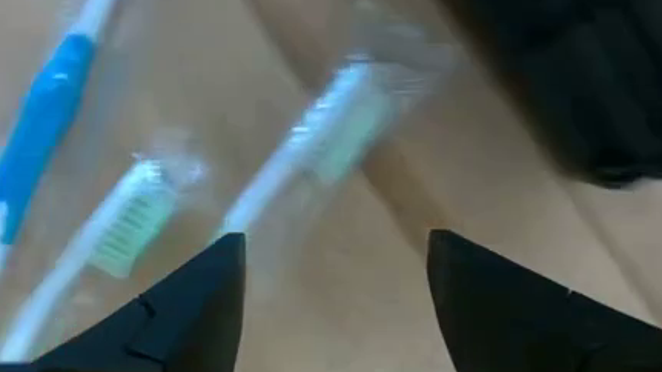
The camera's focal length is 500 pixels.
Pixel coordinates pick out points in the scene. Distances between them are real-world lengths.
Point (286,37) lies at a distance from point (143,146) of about 4.9 cm.
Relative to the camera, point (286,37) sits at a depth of 13.4 cm.
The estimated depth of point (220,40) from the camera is 13.4 cm.
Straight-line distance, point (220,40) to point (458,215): 8.1 cm.
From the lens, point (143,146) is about 13.4 cm away.
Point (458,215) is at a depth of 13.9 cm.
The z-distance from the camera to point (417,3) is 13.4 cm.
